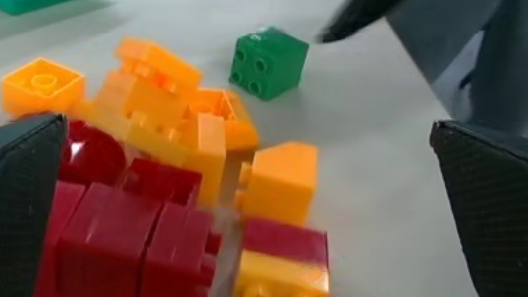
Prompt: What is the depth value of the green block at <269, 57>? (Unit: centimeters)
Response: 34.4 cm

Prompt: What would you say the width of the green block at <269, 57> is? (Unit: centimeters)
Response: 4.7 cm

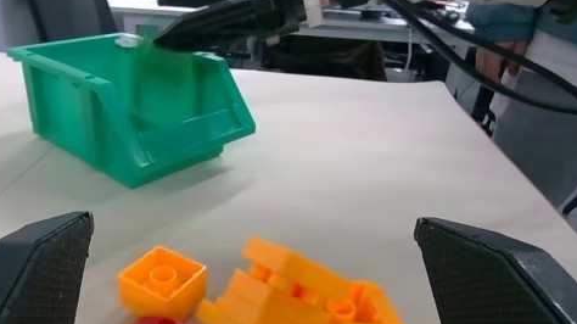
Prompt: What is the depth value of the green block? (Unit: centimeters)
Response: 45.7 cm

